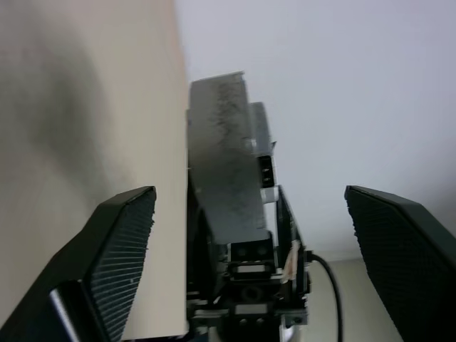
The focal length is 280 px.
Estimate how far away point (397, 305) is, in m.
0.074
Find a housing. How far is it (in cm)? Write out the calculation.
Location: (220, 164)
Edges: (188, 164), (257, 154)
Size in pixels = √((257 − 188)² + (164 − 154)²) = 70 px
Real size ≈ 2.5 cm
Depth = focal length × real size / size in pixels = 280 × 2.5 / 70 = 10.0 cm
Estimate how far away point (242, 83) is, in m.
0.118
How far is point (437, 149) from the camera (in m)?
0.859
